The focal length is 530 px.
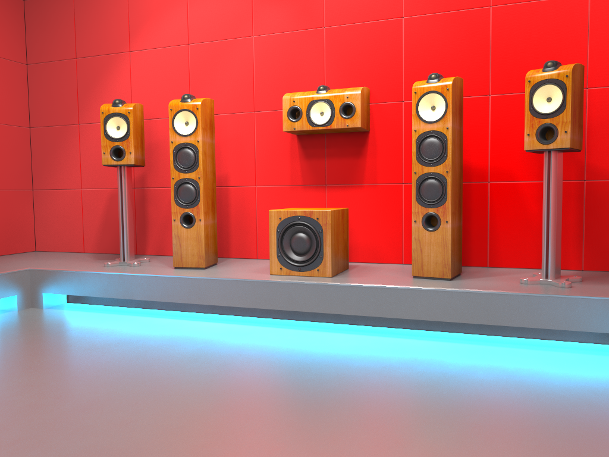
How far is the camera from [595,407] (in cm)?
171

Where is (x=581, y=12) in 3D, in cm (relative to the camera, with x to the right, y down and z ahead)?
(150, -117, 286)

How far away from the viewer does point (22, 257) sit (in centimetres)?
391

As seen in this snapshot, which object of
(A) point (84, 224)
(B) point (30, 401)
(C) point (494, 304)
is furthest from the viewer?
(A) point (84, 224)

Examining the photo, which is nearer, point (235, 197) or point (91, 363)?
point (91, 363)

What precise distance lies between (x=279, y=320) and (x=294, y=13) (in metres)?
1.97

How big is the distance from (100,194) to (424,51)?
2.58 metres

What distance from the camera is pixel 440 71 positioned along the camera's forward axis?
3.13 m

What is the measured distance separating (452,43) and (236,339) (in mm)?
2089

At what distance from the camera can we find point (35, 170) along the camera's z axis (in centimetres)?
426

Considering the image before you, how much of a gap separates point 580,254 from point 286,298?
5.45 feet

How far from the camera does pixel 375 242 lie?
3334 mm

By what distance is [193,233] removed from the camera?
3161 mm

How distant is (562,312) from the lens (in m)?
2.27

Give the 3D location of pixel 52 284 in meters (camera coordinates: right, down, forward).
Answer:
(-1.55, 0.34, 3.25)

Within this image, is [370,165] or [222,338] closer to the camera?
[222,338]

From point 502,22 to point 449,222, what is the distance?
126 cm

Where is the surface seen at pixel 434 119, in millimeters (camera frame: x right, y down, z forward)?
(653, -545, 2650)

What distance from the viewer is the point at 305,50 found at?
3.41 metres

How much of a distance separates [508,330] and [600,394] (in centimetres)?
73

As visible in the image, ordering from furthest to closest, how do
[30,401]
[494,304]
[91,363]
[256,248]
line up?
1. [256,248]
2. [494,304]
3. [91,363]
4. [30,401]

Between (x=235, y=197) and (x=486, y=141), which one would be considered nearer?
(x=486, y=141)

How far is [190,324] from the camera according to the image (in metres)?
2.86
